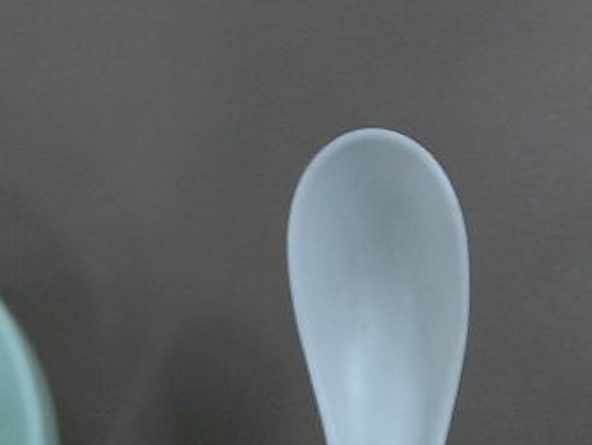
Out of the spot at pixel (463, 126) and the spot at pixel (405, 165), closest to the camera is the spot at pixel (405, 165).
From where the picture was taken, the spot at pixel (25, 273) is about 24.6 centimetres away.
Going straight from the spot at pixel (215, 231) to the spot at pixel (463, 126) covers 8.2 centimetres.
